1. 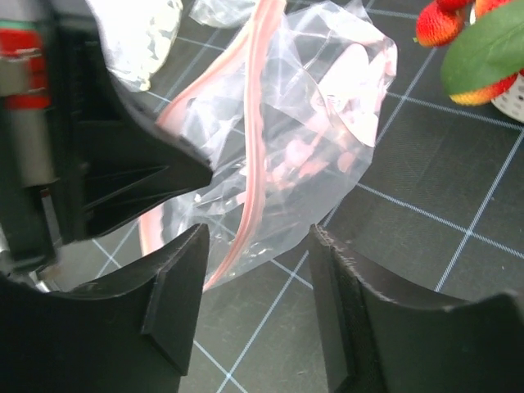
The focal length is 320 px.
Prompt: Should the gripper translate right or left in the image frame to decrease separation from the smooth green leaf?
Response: Right

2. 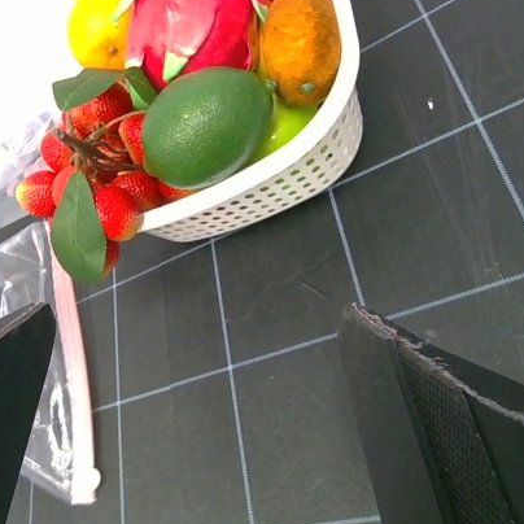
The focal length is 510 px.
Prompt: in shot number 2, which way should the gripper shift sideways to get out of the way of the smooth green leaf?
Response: Right

